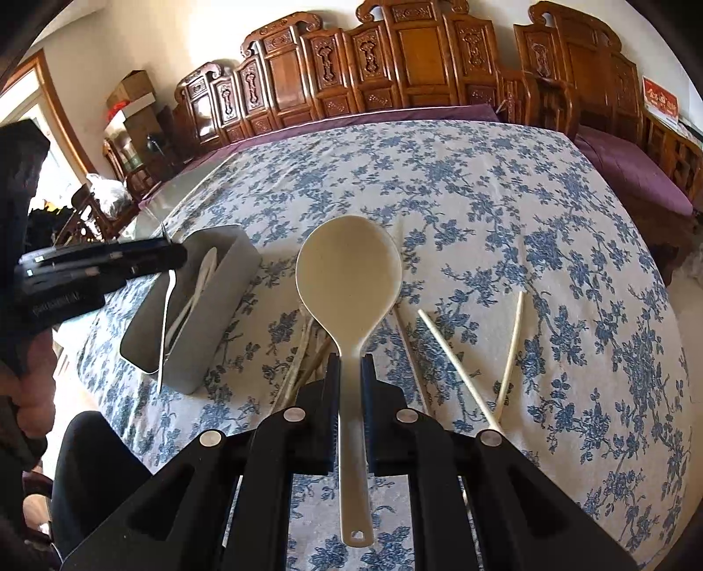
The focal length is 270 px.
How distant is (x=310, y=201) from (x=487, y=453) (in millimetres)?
404

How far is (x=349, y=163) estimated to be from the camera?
18.10 inches

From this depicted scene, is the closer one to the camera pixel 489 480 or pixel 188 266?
pixel 489 480

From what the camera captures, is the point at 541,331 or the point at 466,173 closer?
the point at 541,331

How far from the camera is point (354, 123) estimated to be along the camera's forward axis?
976 millimetres

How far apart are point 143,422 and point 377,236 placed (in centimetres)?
32.5

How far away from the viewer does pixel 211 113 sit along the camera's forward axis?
1308 millimetres

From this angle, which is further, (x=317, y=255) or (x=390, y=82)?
(x=390, y=82)

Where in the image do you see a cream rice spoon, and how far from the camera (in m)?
[349, 268], 0.136 m

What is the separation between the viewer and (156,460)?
192mm

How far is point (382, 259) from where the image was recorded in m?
0.136

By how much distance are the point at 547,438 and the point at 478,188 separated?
1.048ft

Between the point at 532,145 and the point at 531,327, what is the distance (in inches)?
17.28

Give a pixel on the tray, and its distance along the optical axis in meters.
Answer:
(233, 272), 0.284 meters

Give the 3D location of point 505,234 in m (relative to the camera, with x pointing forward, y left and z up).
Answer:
(0.264, -0.175, 0.070)

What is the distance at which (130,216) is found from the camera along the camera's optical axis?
54.28 inches

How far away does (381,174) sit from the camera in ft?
1.325

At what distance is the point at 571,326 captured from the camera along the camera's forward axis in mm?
181

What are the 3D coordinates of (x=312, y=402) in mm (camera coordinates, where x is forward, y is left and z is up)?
(87, 13, -36)
